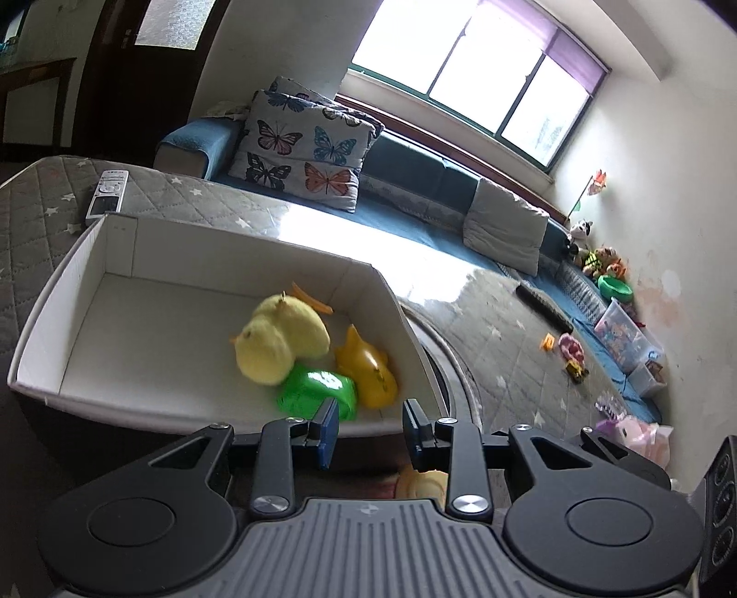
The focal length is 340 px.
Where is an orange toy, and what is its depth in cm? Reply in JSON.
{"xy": [368, 368], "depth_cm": 28.6}
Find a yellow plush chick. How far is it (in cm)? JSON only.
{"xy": [281, 340], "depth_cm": 25.0}
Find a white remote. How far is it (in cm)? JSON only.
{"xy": [106, 197], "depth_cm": 33.2}
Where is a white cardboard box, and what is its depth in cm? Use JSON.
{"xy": [221, 239], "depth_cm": 28.5}
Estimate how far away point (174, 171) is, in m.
0.989
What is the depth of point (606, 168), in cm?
208.6
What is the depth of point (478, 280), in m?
0.657
